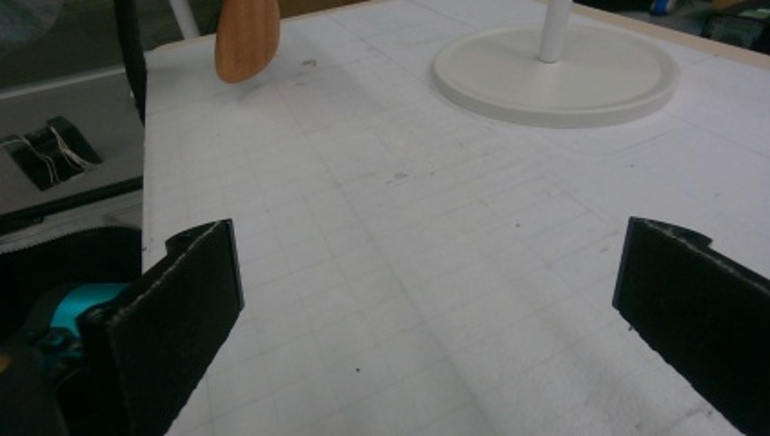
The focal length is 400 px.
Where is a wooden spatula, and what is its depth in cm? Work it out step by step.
Pixel: (238, 29)
Edge pixels: (217, 41), (276, 41)
Span in pixels = 276 - 217 = 59 px
True span ≈ 5.0 cm
Depth = focal length × true span / span in pixels = 400 × 5.0 / 59 = 33.9 cm
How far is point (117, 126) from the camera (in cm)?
184.0
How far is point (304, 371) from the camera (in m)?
0.16
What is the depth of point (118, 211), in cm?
134.2
